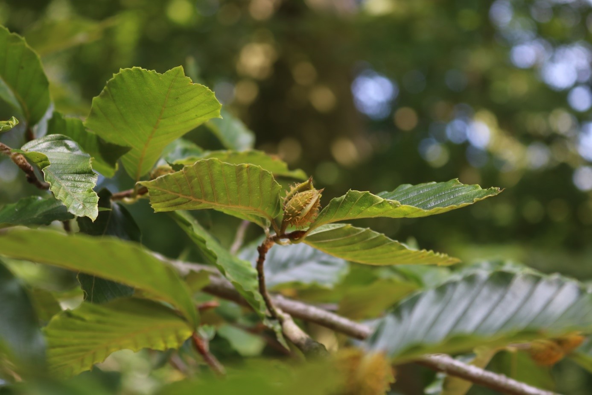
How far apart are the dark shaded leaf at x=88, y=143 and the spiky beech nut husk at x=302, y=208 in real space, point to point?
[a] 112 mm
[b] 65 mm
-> a
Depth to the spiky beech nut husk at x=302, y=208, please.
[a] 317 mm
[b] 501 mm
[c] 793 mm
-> a
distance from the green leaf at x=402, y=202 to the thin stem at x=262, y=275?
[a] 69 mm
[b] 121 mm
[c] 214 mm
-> a
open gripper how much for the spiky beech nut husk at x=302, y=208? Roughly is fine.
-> 13 mm
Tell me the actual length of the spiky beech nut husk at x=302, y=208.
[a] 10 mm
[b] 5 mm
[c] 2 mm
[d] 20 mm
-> d
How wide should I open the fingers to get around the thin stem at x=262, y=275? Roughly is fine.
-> 3 mm
